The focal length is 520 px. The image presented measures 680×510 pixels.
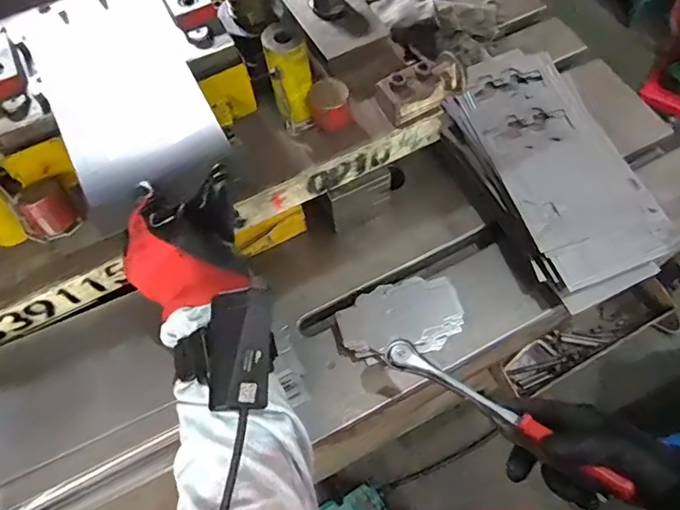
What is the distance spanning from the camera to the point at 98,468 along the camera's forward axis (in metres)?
0.511

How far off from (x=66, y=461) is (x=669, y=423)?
1636 mm

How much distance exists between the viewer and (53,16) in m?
0.522

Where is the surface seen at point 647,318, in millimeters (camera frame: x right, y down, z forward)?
(513, 107, 847)

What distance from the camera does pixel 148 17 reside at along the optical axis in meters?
0.514

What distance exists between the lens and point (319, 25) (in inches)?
23.05

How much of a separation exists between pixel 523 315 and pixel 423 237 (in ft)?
0.499

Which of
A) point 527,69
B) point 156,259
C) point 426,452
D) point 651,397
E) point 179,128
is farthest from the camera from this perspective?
point 651,397

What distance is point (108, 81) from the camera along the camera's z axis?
1.597 feet

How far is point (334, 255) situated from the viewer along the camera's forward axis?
0.648 m

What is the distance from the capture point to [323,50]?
57.4 cm

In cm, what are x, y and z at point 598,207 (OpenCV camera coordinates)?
(28.8, -5.3, 57.0)

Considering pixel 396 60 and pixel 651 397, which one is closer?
pixel 396 60

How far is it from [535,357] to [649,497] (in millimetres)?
445

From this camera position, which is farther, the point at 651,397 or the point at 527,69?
the point at 651,397

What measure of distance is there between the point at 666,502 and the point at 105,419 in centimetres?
49.4

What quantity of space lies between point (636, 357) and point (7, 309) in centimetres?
172.5

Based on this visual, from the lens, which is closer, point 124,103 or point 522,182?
point 124,103

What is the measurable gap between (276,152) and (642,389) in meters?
1.591

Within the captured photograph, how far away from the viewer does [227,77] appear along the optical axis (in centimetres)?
53.6

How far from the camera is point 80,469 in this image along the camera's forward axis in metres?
0.500

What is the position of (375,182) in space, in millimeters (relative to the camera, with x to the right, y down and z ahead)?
(41, -82, 588)

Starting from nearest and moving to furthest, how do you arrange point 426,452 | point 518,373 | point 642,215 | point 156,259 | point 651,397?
point 156,259, point 642,215, point 518,373, point 426,452, point 651,397
